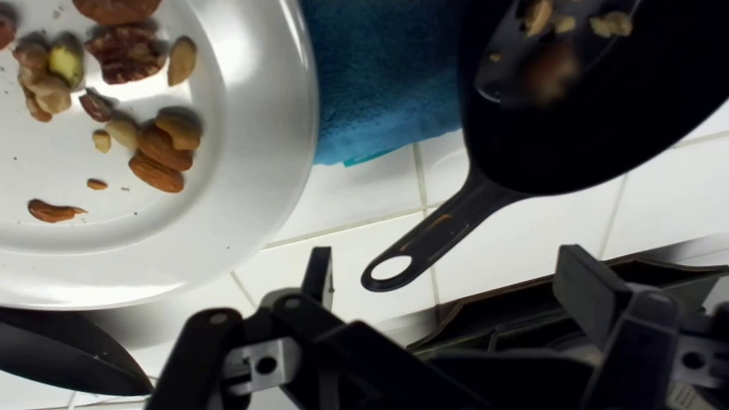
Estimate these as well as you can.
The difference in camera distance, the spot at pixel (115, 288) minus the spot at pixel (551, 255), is -2.6 inches.
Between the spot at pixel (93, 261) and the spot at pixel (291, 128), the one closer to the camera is the spot at pixel (291, 128).
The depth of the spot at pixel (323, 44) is 5.8 inches.
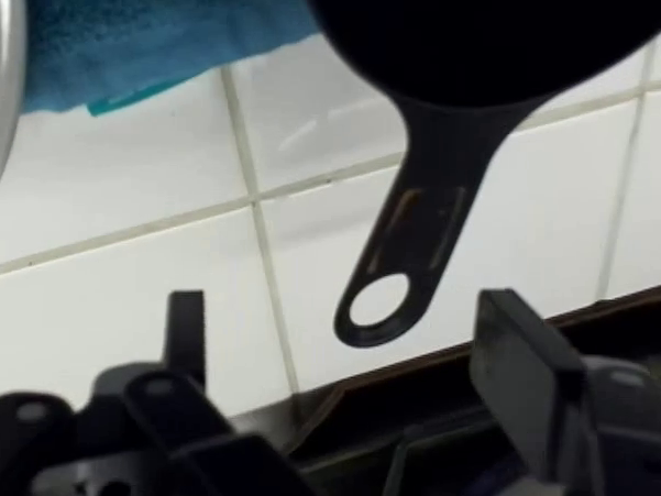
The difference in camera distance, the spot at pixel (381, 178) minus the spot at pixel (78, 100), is 2.1 inches.
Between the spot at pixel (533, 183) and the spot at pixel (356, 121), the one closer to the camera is the spot at pixel (356, 121).
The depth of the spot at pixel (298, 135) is 8.3 inches.
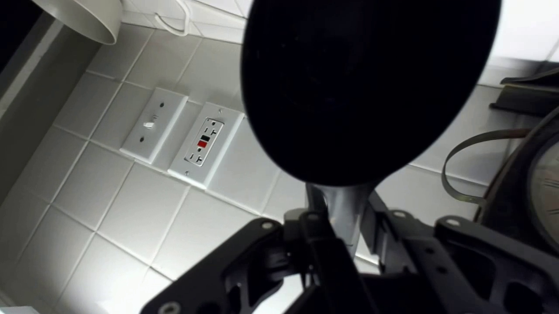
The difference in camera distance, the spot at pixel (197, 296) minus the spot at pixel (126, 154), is -17.5 inches.
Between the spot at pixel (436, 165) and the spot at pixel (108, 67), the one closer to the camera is the spot at pixel (436, 165).
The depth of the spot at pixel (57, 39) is 27.7 inches.
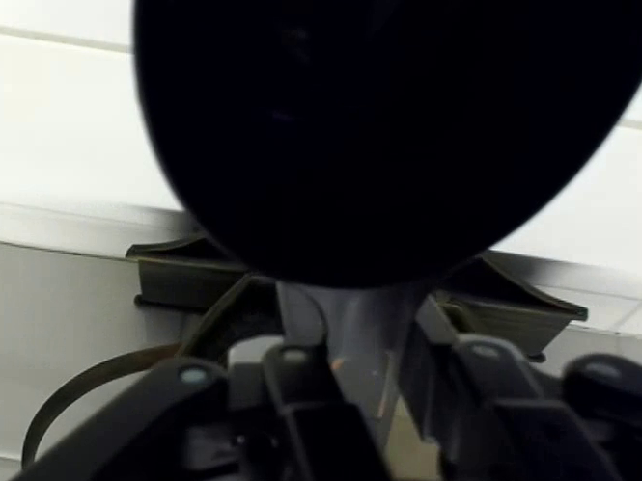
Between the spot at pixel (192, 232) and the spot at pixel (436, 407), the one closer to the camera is the spot at pixel (436, 407).
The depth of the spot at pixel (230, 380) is 4.7 inches.
